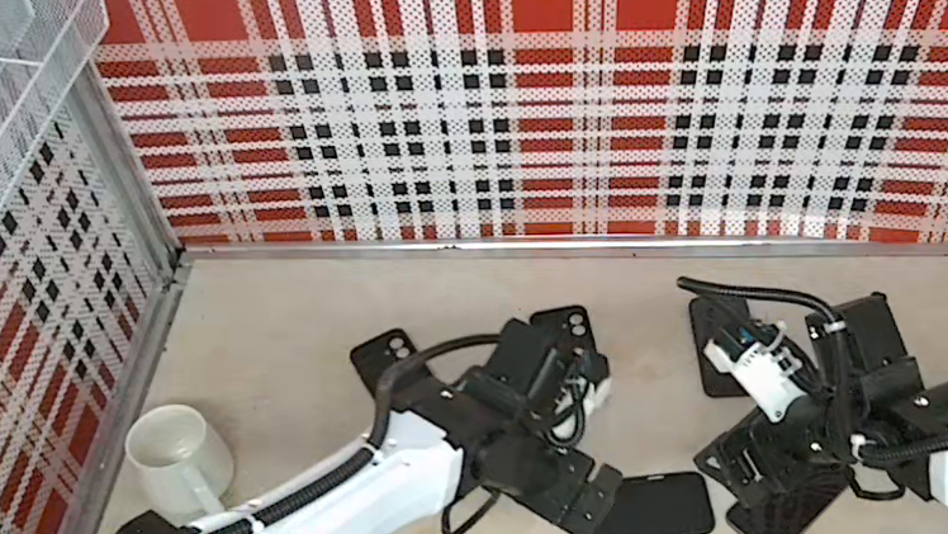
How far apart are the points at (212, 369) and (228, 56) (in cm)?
36.7
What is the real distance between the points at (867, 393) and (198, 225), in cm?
92.2
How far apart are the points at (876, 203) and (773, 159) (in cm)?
16.4
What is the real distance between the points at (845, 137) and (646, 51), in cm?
28.8
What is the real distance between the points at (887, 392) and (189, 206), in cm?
93.4
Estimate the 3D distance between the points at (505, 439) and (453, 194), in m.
0.647
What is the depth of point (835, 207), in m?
1.250
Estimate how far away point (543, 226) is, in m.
1.275
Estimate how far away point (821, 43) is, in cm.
105.7
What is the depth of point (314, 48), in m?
1.046
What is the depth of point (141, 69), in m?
1.061
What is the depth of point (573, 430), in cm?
78.4
